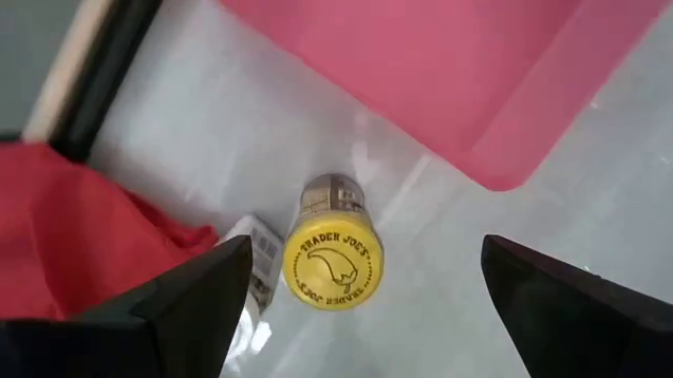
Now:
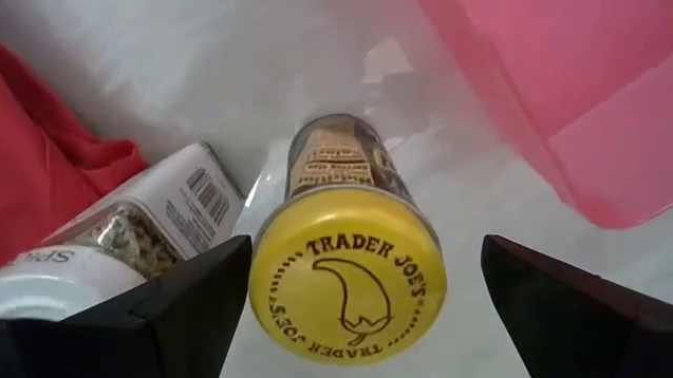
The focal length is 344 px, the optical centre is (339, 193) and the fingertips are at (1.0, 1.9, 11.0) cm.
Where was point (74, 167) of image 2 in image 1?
[181, 249]
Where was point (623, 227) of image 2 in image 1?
[515, 187]
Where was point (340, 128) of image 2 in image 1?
[321, 184]
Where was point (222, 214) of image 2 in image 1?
[274, 253]
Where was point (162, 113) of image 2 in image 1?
[221, 203]
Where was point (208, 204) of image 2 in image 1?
[264, 248]
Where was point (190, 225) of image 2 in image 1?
[257, 261]
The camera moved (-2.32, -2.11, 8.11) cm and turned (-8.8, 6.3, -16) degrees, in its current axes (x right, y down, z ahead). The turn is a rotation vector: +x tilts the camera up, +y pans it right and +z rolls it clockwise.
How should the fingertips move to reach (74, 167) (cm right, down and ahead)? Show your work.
Same point in image 1: (181, 249)
Lens distortion: small
Corrected for the turn = (181, 249) rotated by (8.8, -6.3, 16) degrees = (131, 144)
Parallax in x = 131 - 74 = 57 px
Pixels from centre = 131 - 339 = -208 px
Depth = (focal length × move right - pixels from centre × move ahead) / parallax = (344 × (-2.32) - (-208) × 8.11) / 57 = (-798.08 - (-1686.88)) / 57 = 888.8 / 57 = 15.6 cm
Right of the camera ≈ -12.2 cm
Down from the camera ≈ -1.2 cm
Offset = (right, down, depth) - fingertips = (-12.2, -1.2, 15.6) - (1.0, 1.9, 11.0) = (-13.2, -3.1, 4.6) cm
Between the fingers? no
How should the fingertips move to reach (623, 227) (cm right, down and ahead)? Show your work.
Same point in image 1: (515, 187)
Lens distortion: small
Corrected for the turn = (515, 187) rotated by (8.8, -6.3, 16) degrees = (473, 178)
Parallax in x = 473 - 623 = -150 px
Pixels from centre = 473 - 339 = 134 px
Depth = (focal length × move right - pixels from centre × move ahead) / parallax = (344 × (-2.32) - 134 × 8.11) / (-150) = (-798.08 - 1086.74) / (-150) = -1884.82 / (-150) = 12.6 cm
Right of the camera ≈ 10.6 cm
Down from the camera ≈ 1.3 cm
Offset = (right, down, depth) - fingertips = (10.6, 1.3, 12.6) - (1.0, 1.9, 11.0) = (9.6, -0.6, 1.6) cm
Between the fingers? no
